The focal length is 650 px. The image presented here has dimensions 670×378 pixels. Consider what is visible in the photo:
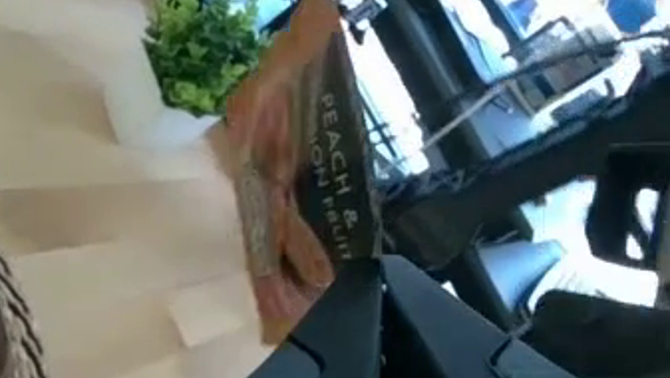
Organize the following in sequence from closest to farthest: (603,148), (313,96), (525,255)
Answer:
(313,96) → (603,148) → (525,255)

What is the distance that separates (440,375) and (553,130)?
49.7cm

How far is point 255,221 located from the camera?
0.439ft

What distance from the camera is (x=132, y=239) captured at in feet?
1.635

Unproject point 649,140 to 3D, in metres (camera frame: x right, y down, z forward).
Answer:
(0.218, -0.034, 0.460)

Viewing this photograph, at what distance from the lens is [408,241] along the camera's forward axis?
1.864 ft

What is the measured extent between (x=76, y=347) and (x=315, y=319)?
376 mm

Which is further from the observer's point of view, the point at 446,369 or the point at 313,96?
the point at 313,96

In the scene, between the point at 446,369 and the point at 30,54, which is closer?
the point at 446,369

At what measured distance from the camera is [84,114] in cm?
52.6

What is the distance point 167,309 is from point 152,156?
0.151 metres

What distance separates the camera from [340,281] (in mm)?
93

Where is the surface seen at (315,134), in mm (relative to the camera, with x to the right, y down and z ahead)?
(-4, -10, 120)

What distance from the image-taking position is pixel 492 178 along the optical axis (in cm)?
53.7

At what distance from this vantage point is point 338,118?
0.116 metres

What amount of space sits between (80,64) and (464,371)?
561mm

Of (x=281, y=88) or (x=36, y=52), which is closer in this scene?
(x=281, y=88)

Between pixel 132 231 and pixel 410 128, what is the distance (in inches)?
24.44

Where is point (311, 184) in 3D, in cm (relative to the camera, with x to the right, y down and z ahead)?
(-0.5, -0.1, 12.0)

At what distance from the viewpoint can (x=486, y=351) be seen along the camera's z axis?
0.236 feet

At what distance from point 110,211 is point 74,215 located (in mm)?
37

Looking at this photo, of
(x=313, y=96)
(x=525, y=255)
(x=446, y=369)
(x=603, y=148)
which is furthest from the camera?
(x=525, y=255)

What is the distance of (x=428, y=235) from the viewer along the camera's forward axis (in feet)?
1.840
